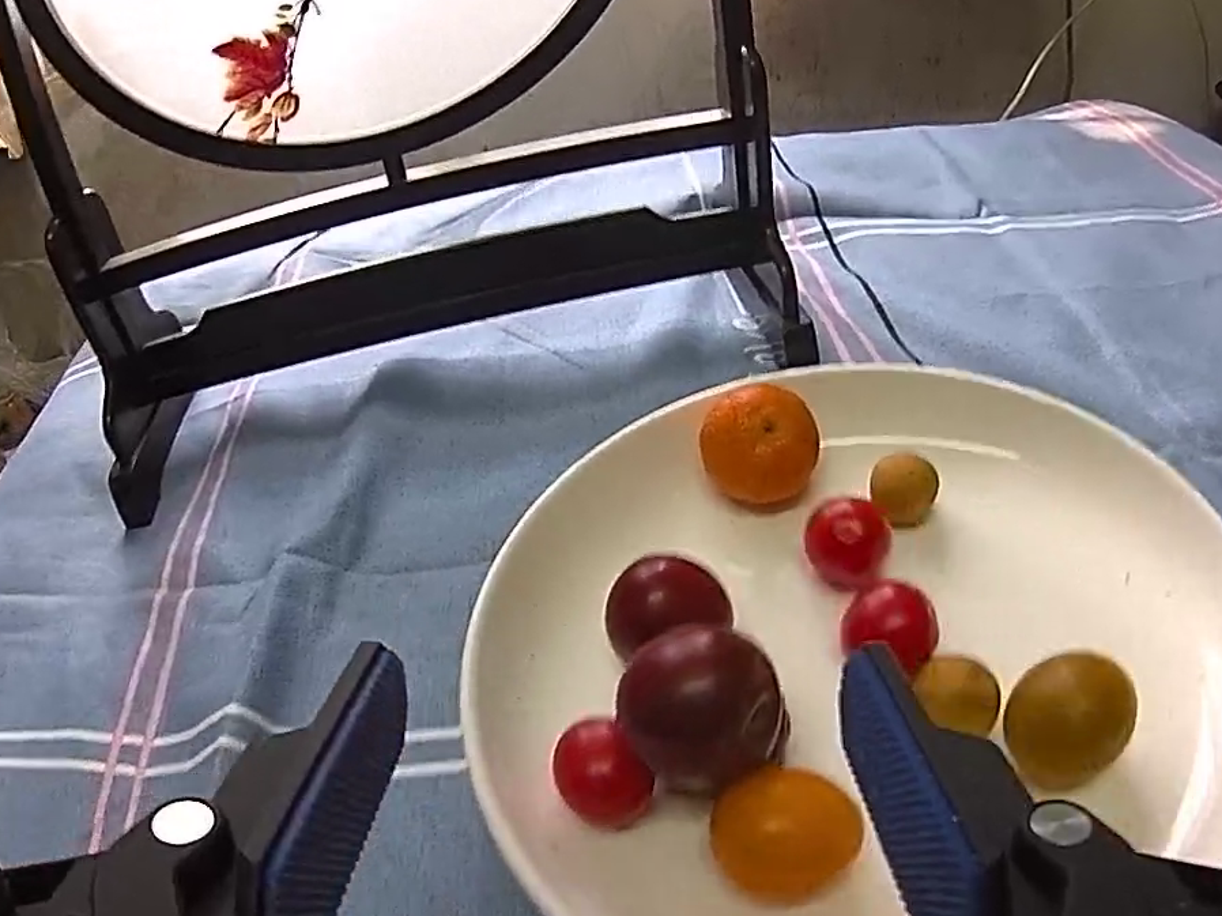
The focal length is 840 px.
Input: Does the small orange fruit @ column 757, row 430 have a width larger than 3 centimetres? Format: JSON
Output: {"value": true}
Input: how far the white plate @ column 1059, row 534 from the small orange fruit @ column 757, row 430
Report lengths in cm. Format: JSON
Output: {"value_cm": 12.0}
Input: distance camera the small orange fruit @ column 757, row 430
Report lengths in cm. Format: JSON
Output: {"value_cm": 29.3}
